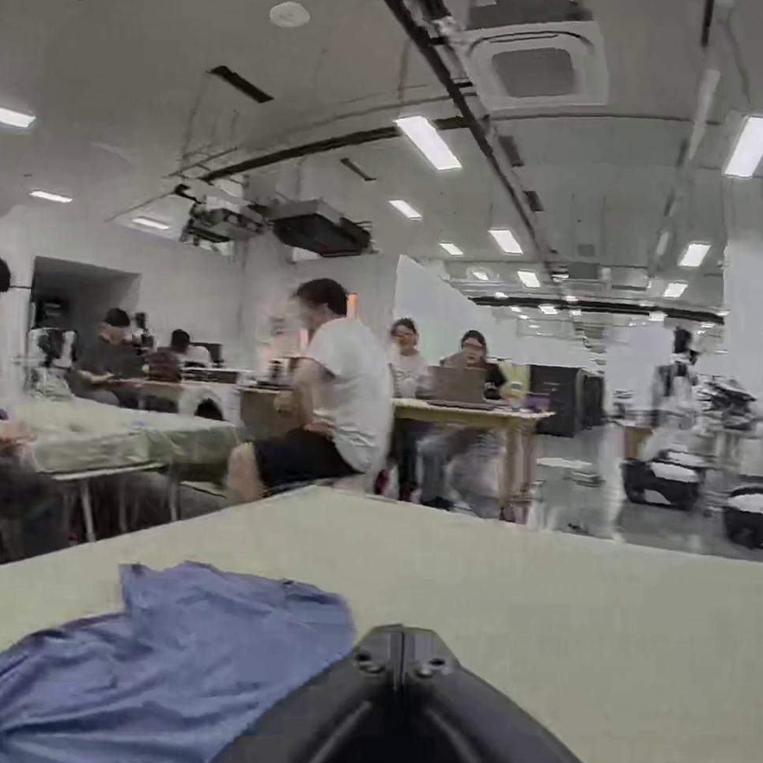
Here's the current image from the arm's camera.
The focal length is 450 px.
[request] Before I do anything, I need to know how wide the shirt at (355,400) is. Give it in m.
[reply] 0.32
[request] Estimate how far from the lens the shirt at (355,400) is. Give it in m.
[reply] 1.77
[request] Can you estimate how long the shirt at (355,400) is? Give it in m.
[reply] 0.63
